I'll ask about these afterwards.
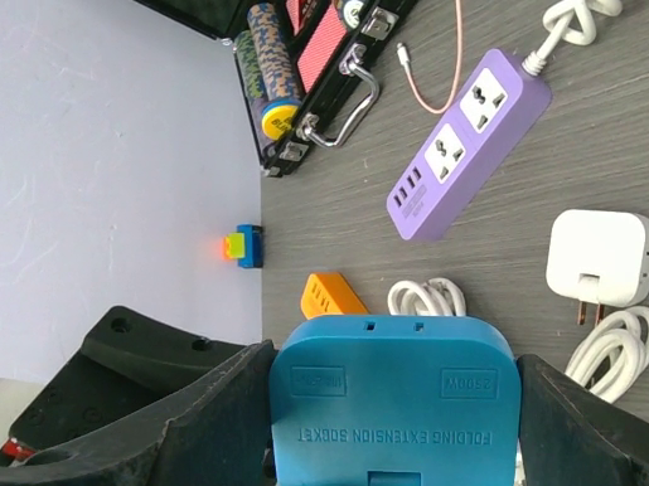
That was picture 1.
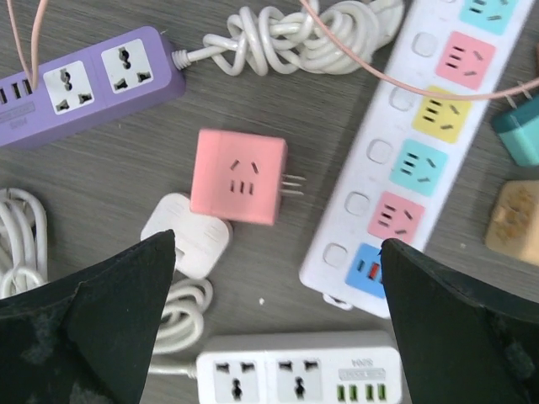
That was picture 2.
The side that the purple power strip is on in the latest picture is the left.
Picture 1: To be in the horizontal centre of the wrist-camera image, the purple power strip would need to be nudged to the left.
